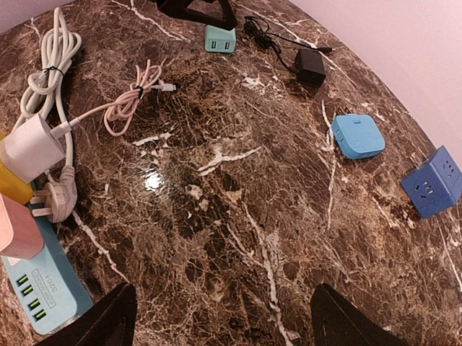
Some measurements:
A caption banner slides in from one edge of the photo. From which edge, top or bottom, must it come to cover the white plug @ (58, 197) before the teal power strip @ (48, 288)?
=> top
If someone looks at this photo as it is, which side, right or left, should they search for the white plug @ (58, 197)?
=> left
